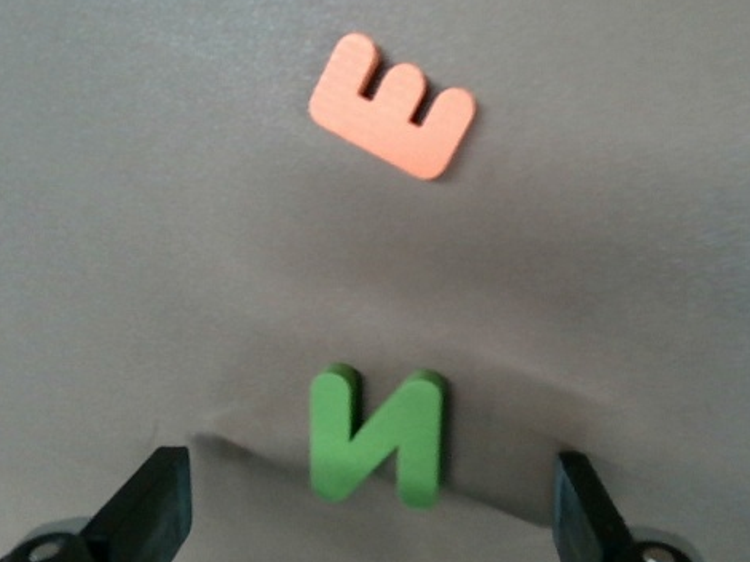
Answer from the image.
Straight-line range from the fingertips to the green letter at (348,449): 0.03m.
